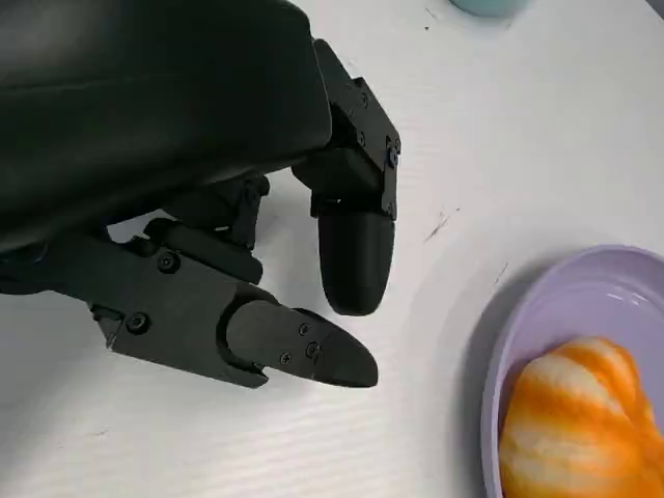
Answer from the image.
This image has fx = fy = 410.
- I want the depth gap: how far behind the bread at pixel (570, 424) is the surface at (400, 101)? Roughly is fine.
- 57 millimetres.
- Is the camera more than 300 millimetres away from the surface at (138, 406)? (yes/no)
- No.
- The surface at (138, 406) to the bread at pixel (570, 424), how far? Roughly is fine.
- 168 millimetres.
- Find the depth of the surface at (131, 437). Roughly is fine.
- 150 millimetres.
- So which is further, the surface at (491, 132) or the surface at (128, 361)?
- The surface at (491, 132).
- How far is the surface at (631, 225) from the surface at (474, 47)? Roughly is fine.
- 148 millimetres.
